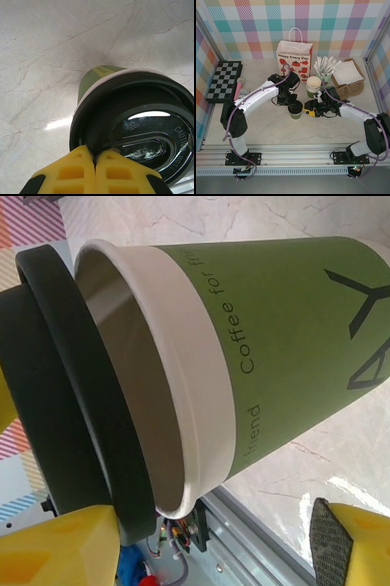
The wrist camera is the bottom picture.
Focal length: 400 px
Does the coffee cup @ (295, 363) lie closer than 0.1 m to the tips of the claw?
yep
